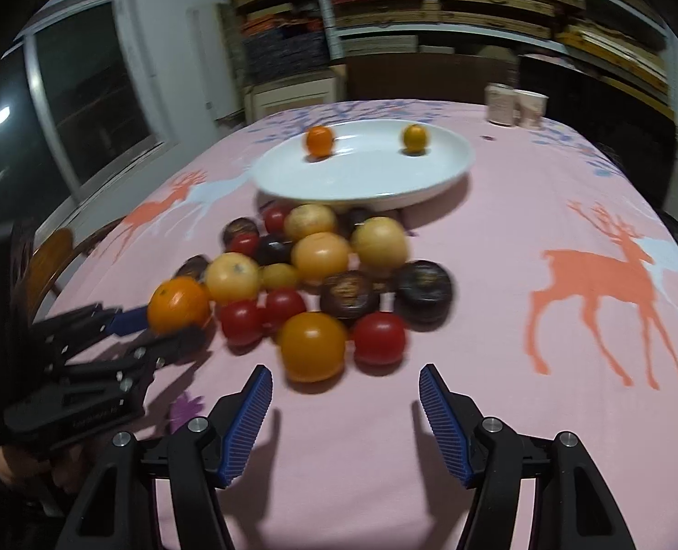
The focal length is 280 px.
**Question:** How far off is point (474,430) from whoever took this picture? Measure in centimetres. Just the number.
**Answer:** 6.8

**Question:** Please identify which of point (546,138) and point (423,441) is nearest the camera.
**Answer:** point (423,441)

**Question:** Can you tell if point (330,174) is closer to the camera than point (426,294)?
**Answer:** no

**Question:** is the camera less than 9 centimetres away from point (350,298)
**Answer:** no

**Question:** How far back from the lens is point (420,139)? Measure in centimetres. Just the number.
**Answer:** 31.8

